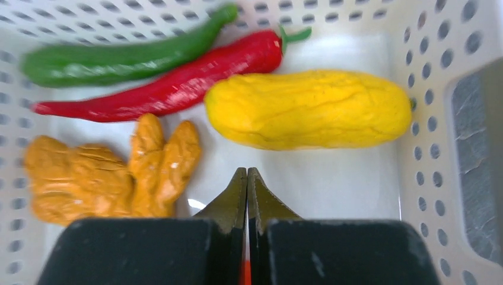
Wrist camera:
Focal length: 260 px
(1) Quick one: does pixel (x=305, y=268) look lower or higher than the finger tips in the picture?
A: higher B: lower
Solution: B
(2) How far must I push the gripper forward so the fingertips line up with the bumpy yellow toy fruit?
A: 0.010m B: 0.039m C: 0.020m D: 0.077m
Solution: C
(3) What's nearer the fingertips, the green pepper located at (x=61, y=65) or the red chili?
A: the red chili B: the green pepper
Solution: A
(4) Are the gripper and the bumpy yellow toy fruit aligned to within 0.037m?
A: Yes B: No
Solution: B
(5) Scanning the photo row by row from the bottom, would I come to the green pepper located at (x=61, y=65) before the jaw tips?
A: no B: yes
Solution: A
